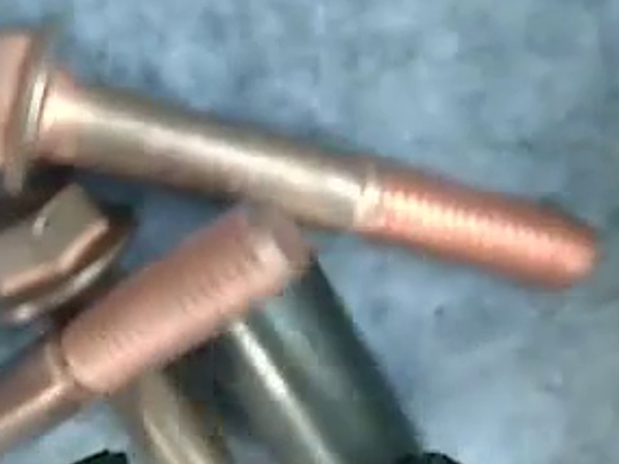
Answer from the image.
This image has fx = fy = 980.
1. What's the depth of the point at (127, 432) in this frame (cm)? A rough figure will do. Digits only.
13
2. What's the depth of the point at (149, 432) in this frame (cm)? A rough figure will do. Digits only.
12
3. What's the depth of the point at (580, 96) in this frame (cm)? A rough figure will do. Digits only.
12
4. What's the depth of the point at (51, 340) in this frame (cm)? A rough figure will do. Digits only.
11
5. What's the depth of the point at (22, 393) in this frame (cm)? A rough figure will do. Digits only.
11
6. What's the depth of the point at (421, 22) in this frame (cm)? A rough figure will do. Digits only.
11
